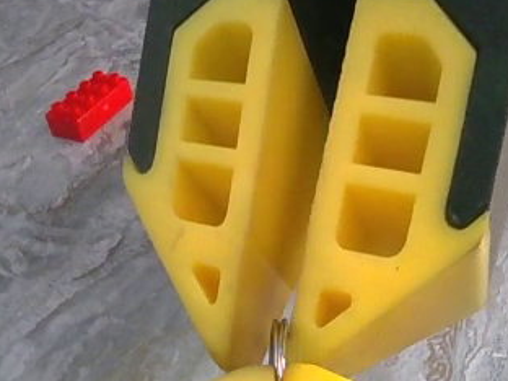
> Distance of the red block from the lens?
18.8 inches from the camera.
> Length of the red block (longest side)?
Looks like 2.7 inches.
